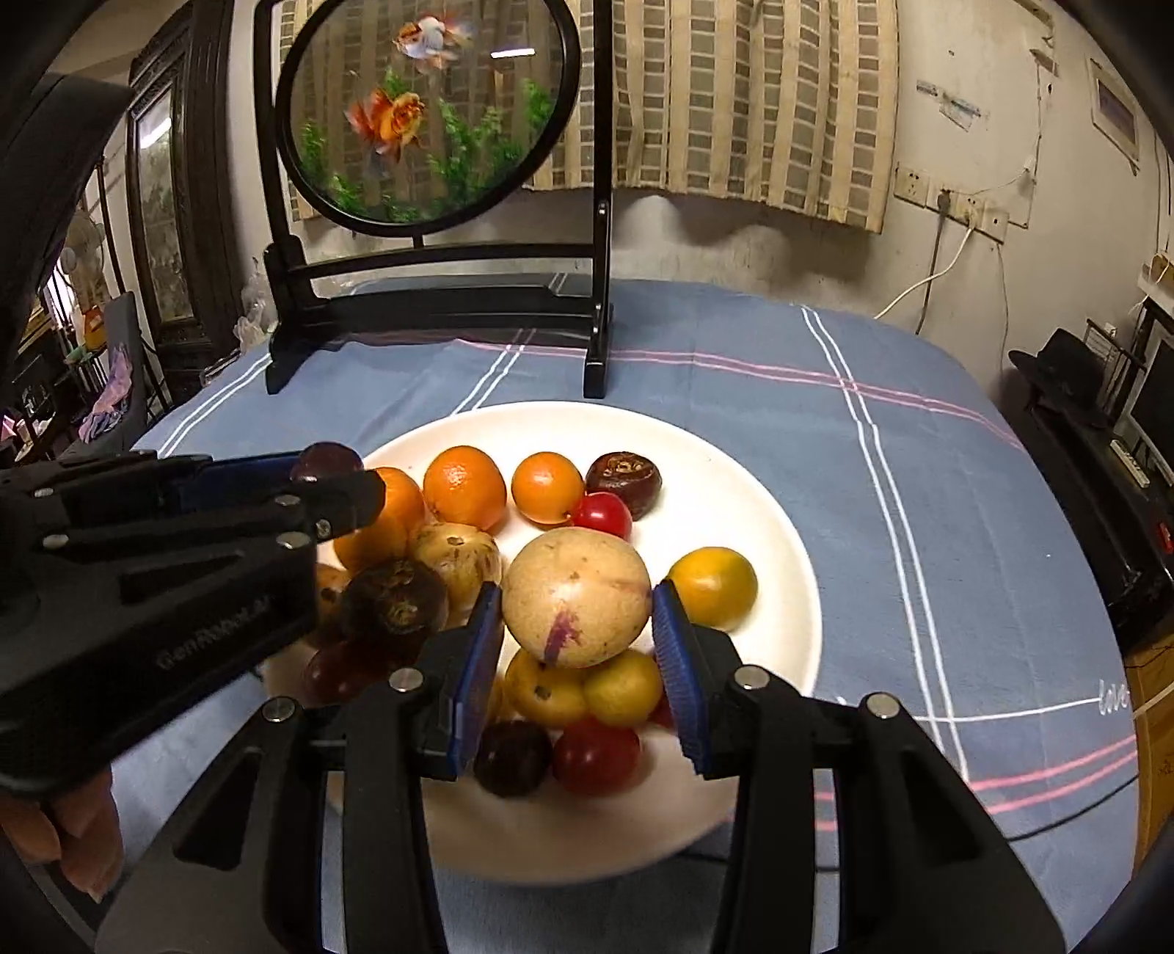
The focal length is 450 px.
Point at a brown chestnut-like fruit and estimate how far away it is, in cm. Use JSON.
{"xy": [625, 475], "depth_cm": 23.8}
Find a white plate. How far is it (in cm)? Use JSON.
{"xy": [548, 836], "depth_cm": 12.1}
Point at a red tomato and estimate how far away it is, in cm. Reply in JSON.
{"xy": [596, 759], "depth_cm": 12.8}
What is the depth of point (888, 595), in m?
0.195
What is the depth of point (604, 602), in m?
0.106
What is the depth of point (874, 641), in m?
0.178
